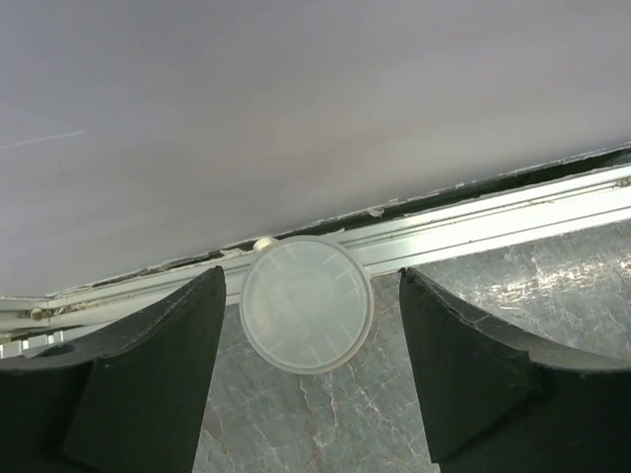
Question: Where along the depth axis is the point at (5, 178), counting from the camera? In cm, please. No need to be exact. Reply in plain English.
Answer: The camera sees the point at (5, 178) at a depth of 16 cm.

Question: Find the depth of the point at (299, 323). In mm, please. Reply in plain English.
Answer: The z-distance from the camera to the point at (299, 323) is 186 mm.

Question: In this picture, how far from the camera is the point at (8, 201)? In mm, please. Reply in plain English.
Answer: From where the picture was taken, the point at (8, 201) is about 182 mm away.

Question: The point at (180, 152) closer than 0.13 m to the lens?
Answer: No.

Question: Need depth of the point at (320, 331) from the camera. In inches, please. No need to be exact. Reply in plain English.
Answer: Looking through the camera, the point at (320, 331) is about 7 in away.

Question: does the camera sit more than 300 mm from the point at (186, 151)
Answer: No.

